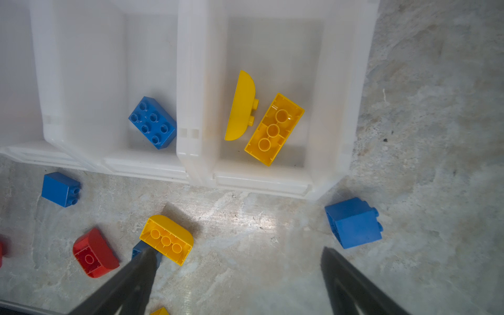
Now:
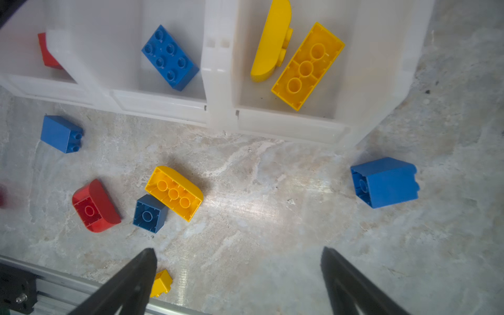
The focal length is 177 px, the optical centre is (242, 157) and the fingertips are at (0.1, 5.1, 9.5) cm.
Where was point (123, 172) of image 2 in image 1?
[119, 219]
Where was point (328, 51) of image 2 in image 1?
[291, 115]
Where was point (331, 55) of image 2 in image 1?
[293, 119]
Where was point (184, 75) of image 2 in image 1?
[168, 138]
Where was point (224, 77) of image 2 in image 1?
[197, 158]
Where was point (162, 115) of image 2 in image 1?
[149, 175]
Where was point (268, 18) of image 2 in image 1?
[236, 91]
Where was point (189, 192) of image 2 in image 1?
[180, 239]
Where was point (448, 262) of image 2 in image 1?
[420, 287]
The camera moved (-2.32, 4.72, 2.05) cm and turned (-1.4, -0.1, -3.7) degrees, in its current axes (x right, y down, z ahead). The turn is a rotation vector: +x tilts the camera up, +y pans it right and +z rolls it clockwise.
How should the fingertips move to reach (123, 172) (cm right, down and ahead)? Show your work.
In image 1: (119, 219)
Lens distortion: small, but non-square pixels can throw off triangulation
Estimated depth ≈ 23.3 cm
Right of the camera ≈ -15.8 cm
Down from the camera ≈ 1.8 cm
From the fingertips = (right, down, depth) − fingertips = (-15.8, 1.8, 23.3) − (0.1, 5.1, 9.5) = (-15.9, -3.3, 13.8) cm
Between the fingers? no
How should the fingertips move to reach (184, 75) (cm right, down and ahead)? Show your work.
In image 1: (168, 138)
Lens distortion: small, but non-square pixels can throw off triangulation
Estimated depth ≈ 18.2 cm
Right of the camera ≈ -6.0 cm
Down from the camera ≈ -7.8 cm
From the fingertips = (right, down, depth) − fingertips = (-6.0, -7.8, 18.2) − (0.1, 5.1, 9.5) = (-6.1, -12.9, 8.7) cm
Between the fingers? no
